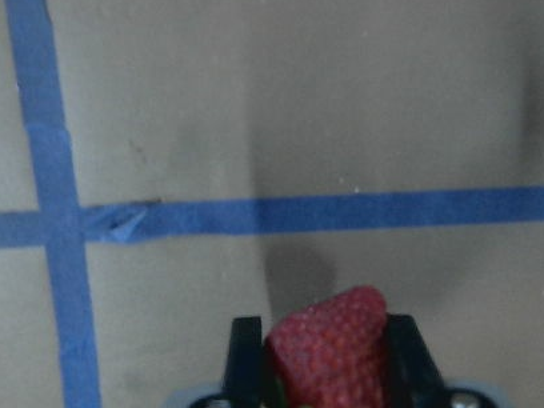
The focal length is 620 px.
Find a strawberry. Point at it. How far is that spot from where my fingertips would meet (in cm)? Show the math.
Where the fingertips would meet: pixel (322, 356), depth ≈ 16.0 cm
Strawberry: pixel (324, 350), depth ≈ 13.5 cm
Ahead = object depth − fingertip depth = 13.5 − 16.0 = -2.5 cm
Right of the fingertips ≈ -0.1 cm
Down from the fingertips ≈ -1.0 cm
Total distance = √(ahead² + right² + down²) = √((-2.5)² + (-0.1)² + (-1.0)²) = 2.7 cm
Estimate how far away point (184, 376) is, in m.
0.171
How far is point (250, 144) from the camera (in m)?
0.153
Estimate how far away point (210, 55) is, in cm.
14.7
